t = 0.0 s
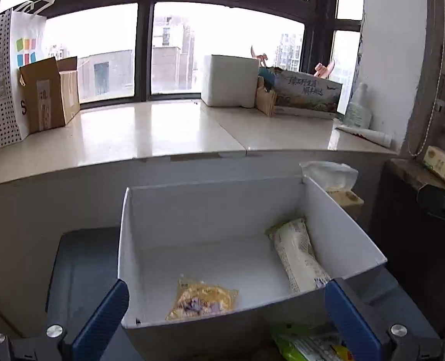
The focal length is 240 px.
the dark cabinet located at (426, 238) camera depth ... 34.0 inches
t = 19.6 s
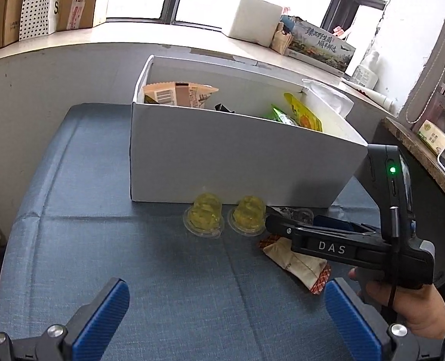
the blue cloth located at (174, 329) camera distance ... 6.5 inches
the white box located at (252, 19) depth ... 27.2 inches
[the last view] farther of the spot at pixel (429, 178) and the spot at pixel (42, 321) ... the spot at pixel (429, 178)
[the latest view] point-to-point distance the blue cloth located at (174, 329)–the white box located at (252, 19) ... 34.7 inches
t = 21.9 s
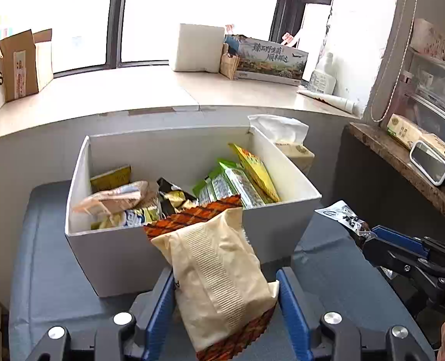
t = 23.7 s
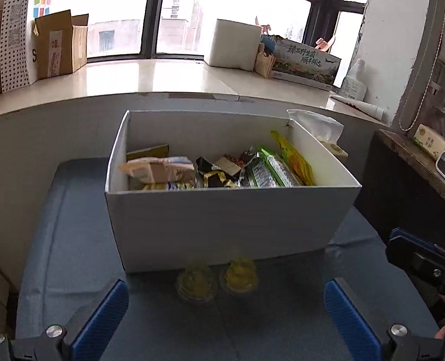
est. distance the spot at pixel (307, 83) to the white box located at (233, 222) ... 30.5 inches
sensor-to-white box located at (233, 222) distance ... 9.3 inches
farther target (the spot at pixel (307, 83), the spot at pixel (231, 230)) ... the spot at pixel (307, 83)
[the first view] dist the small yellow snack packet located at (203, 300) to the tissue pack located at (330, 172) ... 12.3 inches
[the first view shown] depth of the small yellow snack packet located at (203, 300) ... 10.7 inches
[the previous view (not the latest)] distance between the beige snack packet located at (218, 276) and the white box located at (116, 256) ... 5.9 inches
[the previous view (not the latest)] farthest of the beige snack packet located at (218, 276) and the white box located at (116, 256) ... the white box
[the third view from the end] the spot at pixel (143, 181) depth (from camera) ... 9.5 inches
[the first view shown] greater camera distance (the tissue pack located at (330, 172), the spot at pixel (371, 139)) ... the spot at pixel (371, 139)
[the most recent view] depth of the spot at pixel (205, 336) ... 8.0 inches
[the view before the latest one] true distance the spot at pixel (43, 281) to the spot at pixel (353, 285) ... 18.2 inches
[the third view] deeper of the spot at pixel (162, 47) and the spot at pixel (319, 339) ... the spot at pixel (162, 47)
